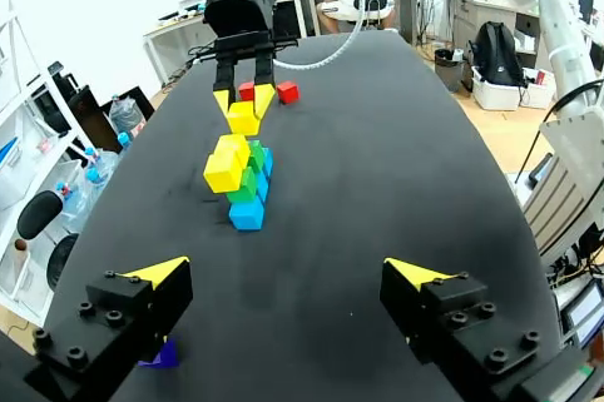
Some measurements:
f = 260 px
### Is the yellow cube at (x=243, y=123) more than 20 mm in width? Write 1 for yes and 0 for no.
1

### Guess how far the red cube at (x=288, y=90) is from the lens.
Approx. 486 mm

